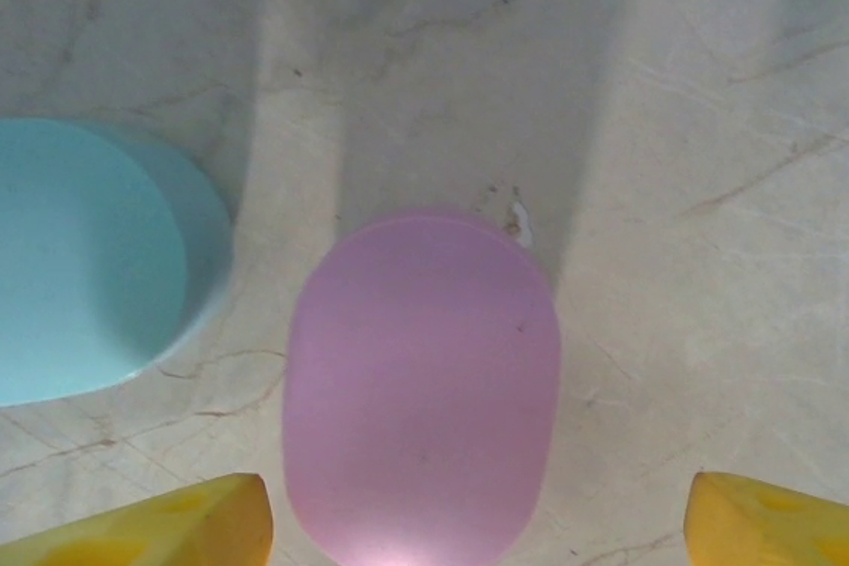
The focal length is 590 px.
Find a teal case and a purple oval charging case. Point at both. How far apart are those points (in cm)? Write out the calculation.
Teal case: at (83, 258), depth ≈ 8.0 cm
Purple oval charging case: at (423, 402), depth ≈ 8.9 cm
Difference in the image plane ≈ 5.1 cm
Depth difference = 8.9 − 8.0 = 0.9 cm
Total distance = √(difference in the image plane² + depth difference²) = √(5.1² + 0.9²) = 5.2 cm
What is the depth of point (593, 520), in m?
0.118
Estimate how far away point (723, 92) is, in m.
0.101
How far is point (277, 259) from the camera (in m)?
0.106
